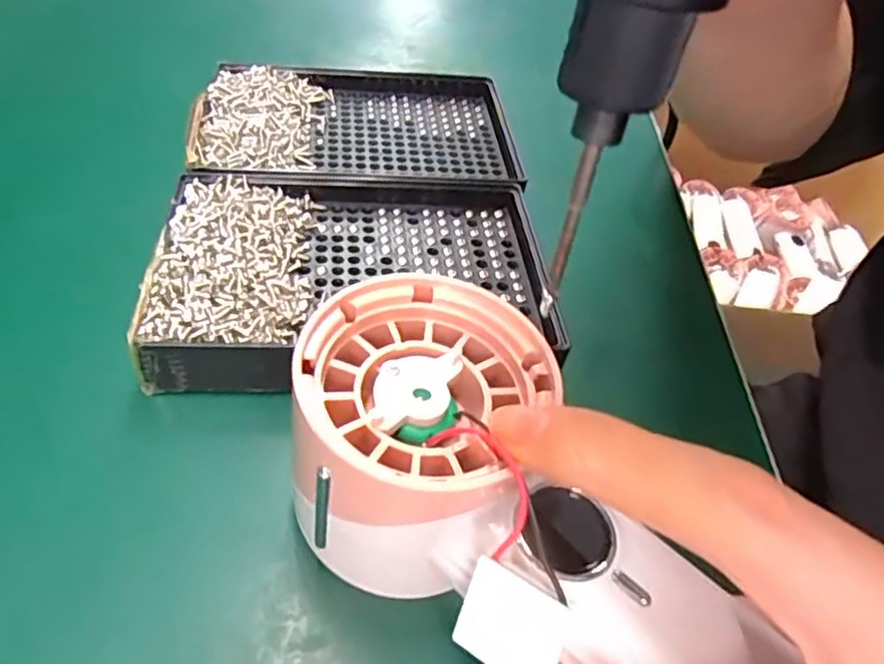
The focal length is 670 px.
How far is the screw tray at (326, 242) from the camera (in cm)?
23.6
